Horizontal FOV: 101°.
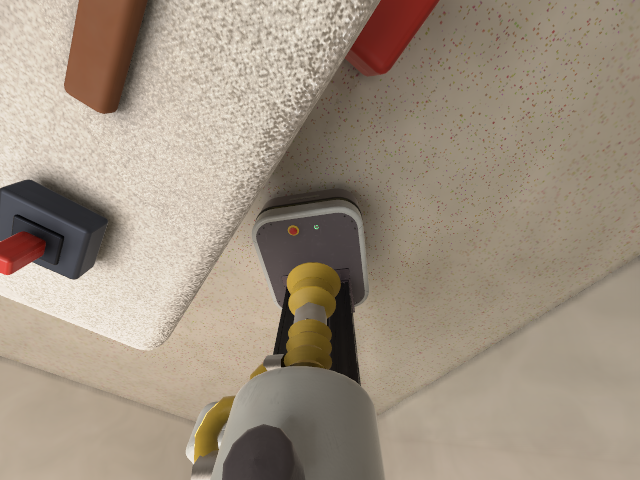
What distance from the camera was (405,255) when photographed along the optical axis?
4.784ft

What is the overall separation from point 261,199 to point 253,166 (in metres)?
0.904

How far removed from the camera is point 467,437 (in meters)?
1.649

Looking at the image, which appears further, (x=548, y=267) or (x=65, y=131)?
(x=548, y=267)

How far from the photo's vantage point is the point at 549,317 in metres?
1.617

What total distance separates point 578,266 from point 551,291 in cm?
19.4

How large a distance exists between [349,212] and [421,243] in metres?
0.566

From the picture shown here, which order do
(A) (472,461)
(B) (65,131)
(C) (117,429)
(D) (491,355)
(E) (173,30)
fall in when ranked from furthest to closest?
(C) (117,429) > (D) (491,355) > (A) (472,461) > (B) (65,131) > (E) (173,30)

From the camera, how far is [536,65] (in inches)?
39.61

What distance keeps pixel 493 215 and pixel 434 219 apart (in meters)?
0.287

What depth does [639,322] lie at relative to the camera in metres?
1.291

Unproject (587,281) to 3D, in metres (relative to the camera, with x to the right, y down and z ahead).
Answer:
(1.527, 0.237, 1.517)

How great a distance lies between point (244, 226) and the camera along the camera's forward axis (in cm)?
139.1

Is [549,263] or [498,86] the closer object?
[498,86]

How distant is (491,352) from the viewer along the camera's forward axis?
5.883 feet

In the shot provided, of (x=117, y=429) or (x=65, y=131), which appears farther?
(x=117, y=429)

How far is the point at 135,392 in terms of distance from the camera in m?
2.222

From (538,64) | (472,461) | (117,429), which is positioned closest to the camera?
(538,64)

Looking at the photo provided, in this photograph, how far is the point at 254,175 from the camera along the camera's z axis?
441mm

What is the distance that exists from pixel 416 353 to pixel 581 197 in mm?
1303

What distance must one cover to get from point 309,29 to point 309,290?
0.365m

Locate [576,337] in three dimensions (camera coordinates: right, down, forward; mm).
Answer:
(1410, 536, 1461)

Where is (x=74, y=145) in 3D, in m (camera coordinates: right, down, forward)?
(-0.383, -0.148, 0.415)
